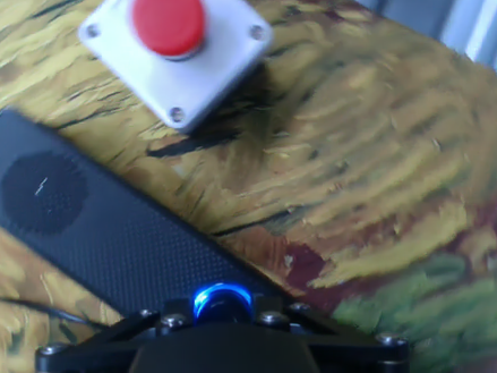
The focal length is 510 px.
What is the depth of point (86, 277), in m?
0.263
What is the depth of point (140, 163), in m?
0.317
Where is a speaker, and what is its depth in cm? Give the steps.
Pixel: (117, 242)
Edges: (84, 286), (147, 196)
Size in pixels = √((147 - 84)² + (286 - 196)²) = 110 px
True size ≈ 5.6 cm
Distance from the camera = focal length · true size / size in pixels = 510 · 5.6 / 110 = 26.0 cm
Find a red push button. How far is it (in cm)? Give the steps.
Pixel: (169, 15)
Edges: (133, 17), (205, 17)
Size in pixels = 205 - 133 = 72 px
True size ≈ 3.1 cm
Distance from the camera = focal length · true size / size in pixels = 510 · 3.1 / 72 = 22.0 cm
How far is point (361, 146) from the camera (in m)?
0.316
